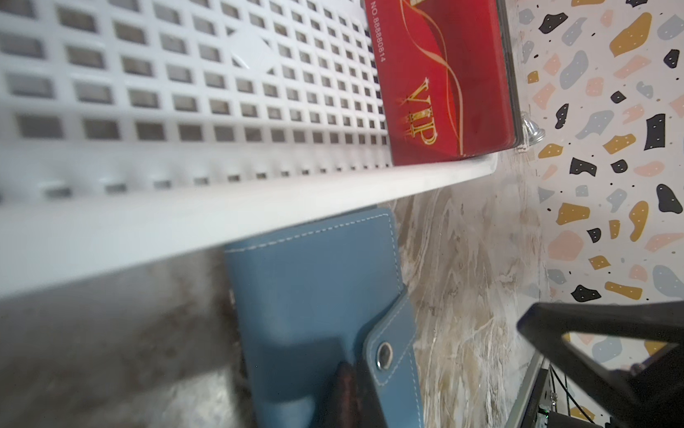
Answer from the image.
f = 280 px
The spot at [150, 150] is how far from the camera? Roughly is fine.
7 cm.
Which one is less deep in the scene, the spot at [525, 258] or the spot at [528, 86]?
The spot at [525, 258].
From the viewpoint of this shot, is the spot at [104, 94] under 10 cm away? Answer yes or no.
Yes.
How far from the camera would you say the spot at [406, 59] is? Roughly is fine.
14 cm.
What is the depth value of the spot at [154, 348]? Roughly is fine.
7 cm.
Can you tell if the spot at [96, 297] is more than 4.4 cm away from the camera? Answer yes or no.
Yes.
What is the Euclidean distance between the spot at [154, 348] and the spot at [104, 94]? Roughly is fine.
6 cm.
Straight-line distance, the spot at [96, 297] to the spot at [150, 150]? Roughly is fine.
3 cm.
